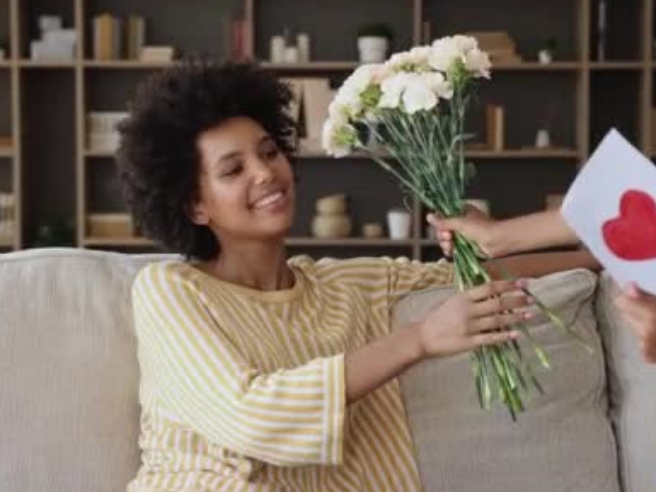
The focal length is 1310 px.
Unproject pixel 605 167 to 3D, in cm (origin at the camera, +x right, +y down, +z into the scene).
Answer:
(27, -8, 126)

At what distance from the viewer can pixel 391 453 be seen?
6.70 feet

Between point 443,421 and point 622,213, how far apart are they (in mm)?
986

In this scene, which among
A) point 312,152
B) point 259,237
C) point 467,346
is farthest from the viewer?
point 312,152

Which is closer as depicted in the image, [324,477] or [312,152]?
[324,477]

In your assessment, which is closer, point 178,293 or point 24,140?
point 178,293

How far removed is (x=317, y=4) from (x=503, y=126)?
1.03 metres

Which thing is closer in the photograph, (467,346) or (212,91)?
(467,346)

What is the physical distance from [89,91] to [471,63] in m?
4.48

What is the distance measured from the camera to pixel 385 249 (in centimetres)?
599

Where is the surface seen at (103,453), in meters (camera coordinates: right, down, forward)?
(-0.37, 0.34, 2.14)

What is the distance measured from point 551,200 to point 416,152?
4153 mm

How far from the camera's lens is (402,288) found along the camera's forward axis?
2.24 metres

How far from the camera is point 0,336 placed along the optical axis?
2.20 m

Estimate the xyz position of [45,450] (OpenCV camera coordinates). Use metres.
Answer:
(-0.46, 0.33, 2.14)

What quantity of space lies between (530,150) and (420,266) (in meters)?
3.54

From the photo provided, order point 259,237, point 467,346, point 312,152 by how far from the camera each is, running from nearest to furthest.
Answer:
point 467,346, point 259,237, point 312,152

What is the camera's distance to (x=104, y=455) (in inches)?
84.3

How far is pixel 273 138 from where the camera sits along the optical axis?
222cm

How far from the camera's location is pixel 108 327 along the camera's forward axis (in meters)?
2.22

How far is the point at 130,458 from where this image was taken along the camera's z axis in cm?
216

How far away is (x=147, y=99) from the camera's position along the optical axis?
7.12 feet

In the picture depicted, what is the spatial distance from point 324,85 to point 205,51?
0.68 metres
